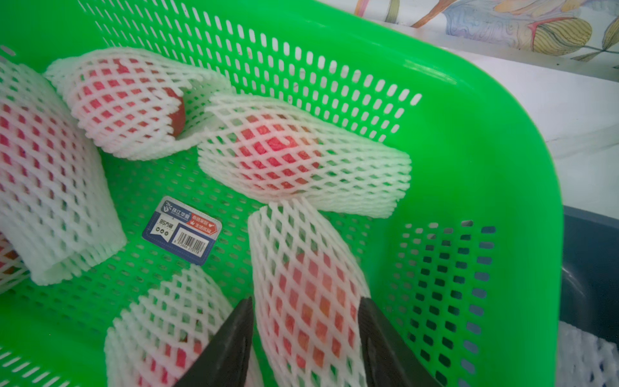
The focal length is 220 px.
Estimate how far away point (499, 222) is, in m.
0.10
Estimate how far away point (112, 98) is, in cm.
12.9
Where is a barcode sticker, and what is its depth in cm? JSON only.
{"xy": [181, 229], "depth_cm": 17.0}
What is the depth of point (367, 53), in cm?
11.2
